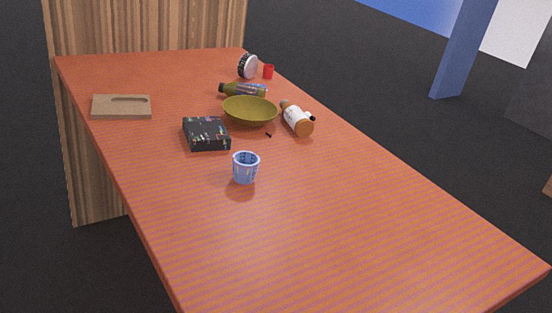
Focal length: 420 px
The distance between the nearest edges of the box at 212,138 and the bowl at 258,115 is 2.2 cm.
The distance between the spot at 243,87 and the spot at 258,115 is 10.5 cm.
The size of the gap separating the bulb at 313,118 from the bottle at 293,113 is 2.1 cm.
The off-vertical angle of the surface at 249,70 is 0°.
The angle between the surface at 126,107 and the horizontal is 0°.
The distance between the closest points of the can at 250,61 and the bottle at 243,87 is 11.2 cm.
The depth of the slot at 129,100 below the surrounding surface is 0.9 cm.
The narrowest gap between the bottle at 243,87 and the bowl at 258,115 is 1.5 cm.
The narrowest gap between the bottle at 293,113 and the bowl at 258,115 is 1.9 cm.
